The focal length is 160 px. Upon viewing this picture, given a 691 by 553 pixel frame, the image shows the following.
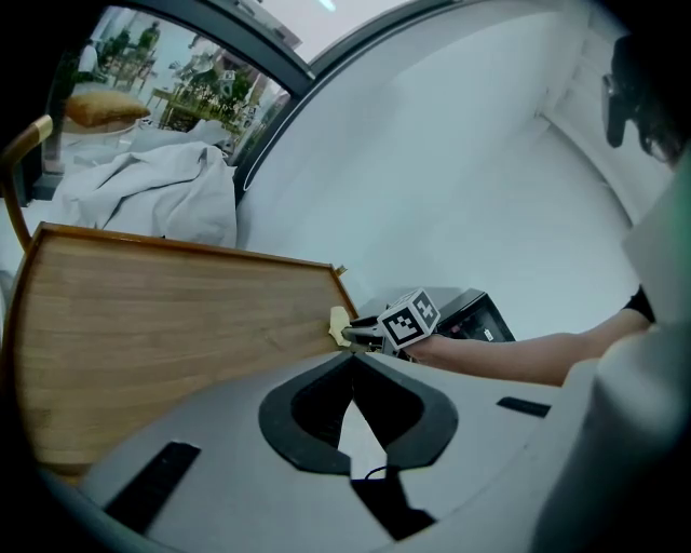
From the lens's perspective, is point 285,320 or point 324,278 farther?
point 324,278

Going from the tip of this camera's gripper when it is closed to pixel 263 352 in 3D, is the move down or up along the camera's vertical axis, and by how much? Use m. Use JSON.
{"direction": "down", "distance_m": 0.067}

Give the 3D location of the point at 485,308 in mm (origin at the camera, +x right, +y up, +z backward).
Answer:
(669, -164, -656)

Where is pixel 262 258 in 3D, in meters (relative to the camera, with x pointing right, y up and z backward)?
(-0.181, 0.035, -0.319)

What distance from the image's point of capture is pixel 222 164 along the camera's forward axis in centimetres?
33.2

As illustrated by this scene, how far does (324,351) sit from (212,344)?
0.664 ft

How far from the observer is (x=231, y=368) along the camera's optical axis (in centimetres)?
17.4

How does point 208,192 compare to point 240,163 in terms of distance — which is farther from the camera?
point 240,163

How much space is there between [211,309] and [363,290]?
4.050 ft

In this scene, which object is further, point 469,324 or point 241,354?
point 469,324

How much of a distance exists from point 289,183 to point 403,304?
426 mm

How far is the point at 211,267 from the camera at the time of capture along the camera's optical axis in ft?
0.74

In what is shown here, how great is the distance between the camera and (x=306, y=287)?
38.3 cm

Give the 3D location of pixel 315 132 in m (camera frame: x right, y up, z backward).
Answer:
(-0.093, 0.400, -0.365)

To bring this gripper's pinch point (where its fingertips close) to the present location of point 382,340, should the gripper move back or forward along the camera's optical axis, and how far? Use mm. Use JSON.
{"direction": "forward", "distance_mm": 167}

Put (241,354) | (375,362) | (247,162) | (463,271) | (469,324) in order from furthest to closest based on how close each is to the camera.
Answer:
1. (463,271)
2. (469,324)
3. (247,162)
4. (241,354)
5. (375,362)

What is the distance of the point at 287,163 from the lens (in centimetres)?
41.6

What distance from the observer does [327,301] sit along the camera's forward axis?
0.41m

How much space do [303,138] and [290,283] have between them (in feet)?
1.38

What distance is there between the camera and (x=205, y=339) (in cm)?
16.8

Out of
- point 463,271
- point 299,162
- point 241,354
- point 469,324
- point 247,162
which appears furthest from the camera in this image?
point 463,271

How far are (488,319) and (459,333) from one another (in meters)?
0.16

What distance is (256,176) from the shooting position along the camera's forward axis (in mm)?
500

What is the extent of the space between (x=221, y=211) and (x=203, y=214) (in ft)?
0.16

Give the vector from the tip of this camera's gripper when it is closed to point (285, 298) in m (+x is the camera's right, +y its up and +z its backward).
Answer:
(-0.137, 0.005, -0.208)

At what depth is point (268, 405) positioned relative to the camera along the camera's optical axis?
5.0 centimetres

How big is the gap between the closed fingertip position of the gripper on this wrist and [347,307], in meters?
0.35
